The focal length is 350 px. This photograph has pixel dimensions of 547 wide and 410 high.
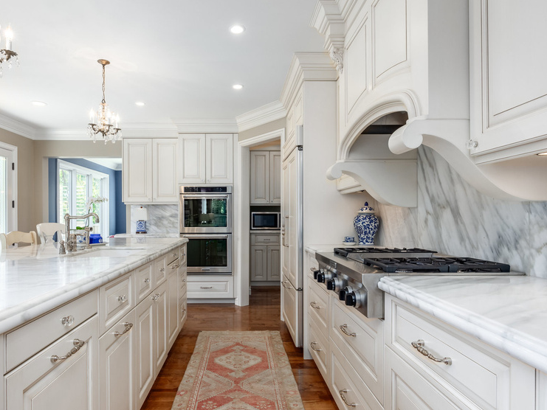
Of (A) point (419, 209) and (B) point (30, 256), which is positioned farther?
(A) point (419, 209)

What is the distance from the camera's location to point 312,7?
7.72 feet

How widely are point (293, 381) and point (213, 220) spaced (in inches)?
109

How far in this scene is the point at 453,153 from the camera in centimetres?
136

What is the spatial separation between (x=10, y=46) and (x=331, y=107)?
2258mm

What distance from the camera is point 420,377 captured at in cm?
112

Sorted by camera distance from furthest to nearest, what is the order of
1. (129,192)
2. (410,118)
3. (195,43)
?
(129,192), (195,43), (410,118)

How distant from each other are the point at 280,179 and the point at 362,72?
3.92 meters

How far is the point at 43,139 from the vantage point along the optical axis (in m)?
5.31

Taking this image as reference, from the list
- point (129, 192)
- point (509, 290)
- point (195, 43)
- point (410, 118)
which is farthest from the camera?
point (129, 192)

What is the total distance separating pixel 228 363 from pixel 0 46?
3.19 metres

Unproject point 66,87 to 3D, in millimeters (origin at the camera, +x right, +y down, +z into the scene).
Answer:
(-2191, -1246, 3540)

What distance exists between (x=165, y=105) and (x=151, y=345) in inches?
121

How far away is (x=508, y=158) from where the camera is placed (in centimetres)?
117

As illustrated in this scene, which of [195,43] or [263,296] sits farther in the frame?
[263,296]

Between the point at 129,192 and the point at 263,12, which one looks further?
the point at 129,192

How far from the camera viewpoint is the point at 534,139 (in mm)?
1038

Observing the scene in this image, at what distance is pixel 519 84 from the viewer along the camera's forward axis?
43.0 inches

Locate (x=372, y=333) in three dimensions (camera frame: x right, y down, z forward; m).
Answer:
(0.41, 0.54, 1.50)

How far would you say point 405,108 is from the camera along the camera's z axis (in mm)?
1467

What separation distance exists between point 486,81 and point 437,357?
35.3 inches

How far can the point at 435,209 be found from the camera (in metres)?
2.11

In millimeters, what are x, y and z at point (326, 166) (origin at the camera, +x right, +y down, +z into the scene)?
(431, -322, 2988)
